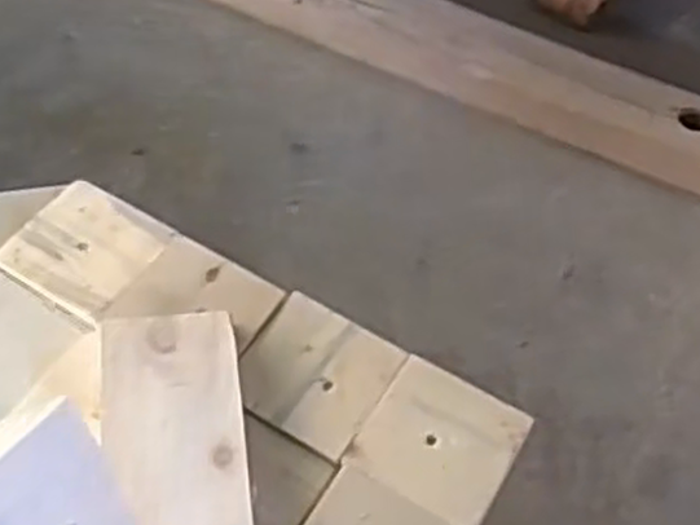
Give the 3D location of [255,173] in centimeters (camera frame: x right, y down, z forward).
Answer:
(-10.5, -9.9, 108.4)

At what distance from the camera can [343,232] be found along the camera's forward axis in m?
1.05

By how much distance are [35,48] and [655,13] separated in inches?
31.66

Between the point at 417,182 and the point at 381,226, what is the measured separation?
0.07 metres

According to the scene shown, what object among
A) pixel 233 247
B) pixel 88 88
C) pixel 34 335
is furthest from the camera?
pixel 88 88

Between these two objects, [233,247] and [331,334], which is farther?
[233,247]

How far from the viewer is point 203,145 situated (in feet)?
3.62

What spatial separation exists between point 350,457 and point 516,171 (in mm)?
599

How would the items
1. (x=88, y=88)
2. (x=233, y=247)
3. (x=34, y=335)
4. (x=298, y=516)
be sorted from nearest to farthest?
(x=298, y=516) → (x=34, y=335) → (x=233, y=247) → (x=88, y=88)

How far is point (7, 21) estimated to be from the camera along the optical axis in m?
1.21

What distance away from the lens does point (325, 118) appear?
112.9 centimetres

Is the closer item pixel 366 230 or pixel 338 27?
pixel 366 230

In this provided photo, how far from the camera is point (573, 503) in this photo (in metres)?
0.85

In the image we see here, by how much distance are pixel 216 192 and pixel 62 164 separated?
0.17 meters

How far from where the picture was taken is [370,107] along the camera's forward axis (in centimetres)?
113.4

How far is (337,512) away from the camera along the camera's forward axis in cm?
55.8

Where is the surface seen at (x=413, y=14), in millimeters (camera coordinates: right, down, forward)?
(76, -297, 1158)

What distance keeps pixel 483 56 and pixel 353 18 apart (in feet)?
0.55

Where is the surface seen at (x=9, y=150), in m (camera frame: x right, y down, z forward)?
(-0.375, -0.124, 1.077)

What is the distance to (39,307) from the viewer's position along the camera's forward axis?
2.073 feet

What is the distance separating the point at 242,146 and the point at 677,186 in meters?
0.49

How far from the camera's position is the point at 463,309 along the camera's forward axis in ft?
3.25

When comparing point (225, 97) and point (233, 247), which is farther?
point (225, 97)
